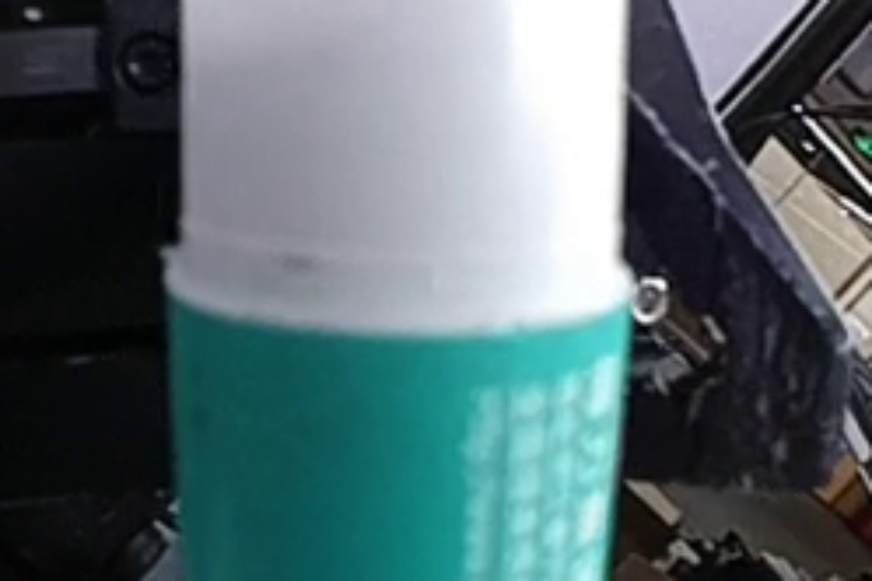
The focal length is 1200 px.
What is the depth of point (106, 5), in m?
0.15
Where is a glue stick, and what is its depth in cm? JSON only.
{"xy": [400, 281], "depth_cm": 4.9}
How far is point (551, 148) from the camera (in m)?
0.05
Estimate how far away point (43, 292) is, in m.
0.16
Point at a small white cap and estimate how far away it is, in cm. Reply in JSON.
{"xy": [400, 138], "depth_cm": 4.8}
